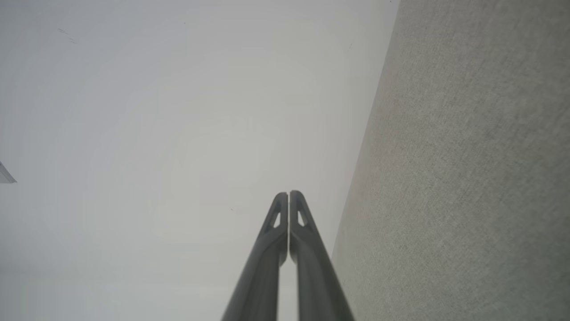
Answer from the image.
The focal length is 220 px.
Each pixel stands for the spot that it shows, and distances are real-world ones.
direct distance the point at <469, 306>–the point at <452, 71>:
18 centimetres.
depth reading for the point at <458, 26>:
17 centimetres.
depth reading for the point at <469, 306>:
15 centimetres.
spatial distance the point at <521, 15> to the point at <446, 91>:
7 centimetres.
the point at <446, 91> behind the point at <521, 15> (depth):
6 centimetres.
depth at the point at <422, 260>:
20 centimetres.
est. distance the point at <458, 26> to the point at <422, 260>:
21 centimetres.
